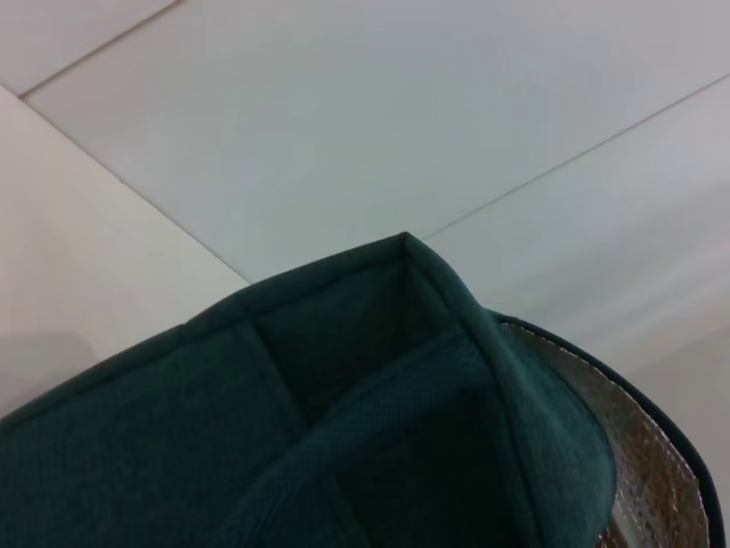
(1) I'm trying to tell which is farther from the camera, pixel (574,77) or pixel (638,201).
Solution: Pixel (638,201).
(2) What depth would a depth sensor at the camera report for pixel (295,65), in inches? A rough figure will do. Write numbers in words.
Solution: Eighteen inches.
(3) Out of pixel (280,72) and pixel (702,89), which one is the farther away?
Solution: Pixel (702,89).
